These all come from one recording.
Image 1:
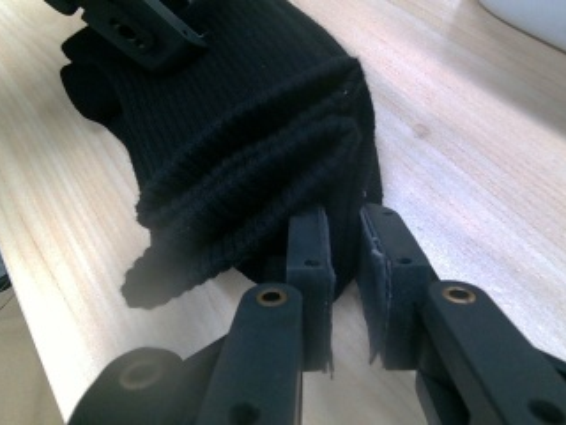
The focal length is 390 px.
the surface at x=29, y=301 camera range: 15.3 centimetres
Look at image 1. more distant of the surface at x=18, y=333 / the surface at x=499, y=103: the surface at x=18, y=333
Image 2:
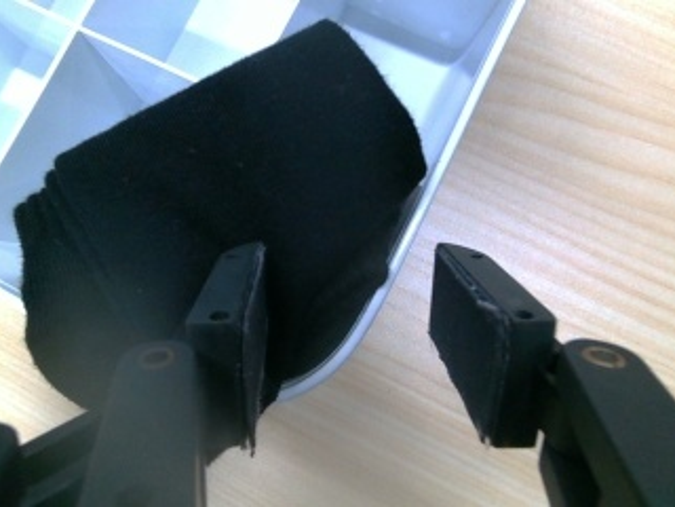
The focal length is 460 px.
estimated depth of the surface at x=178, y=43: 20.0 centimetres
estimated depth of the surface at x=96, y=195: 11.1 centimetres
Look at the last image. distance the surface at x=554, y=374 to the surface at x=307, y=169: 7.5 centimetres
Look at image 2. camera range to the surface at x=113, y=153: 11.3 centimetres
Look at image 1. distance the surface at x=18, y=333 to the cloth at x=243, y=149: 22.9 centimetres
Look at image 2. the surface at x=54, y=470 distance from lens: 5.8 centimetres
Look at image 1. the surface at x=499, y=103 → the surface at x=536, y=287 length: 6.5 centimetres
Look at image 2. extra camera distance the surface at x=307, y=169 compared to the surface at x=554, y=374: 4.7 centimetres
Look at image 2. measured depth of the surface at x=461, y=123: 11.8 centimetres
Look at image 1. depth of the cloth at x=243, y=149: 11.6 centimetres
